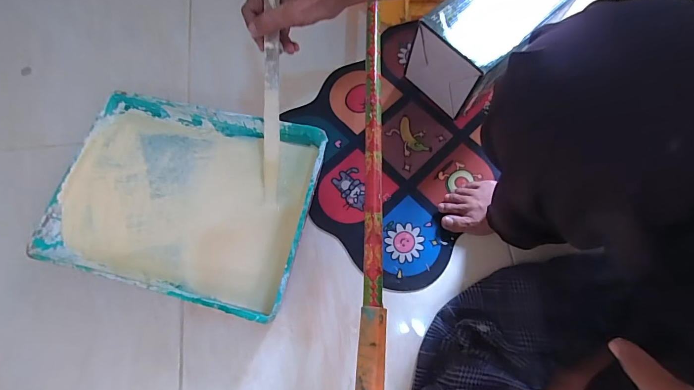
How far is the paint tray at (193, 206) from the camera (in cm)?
51.7
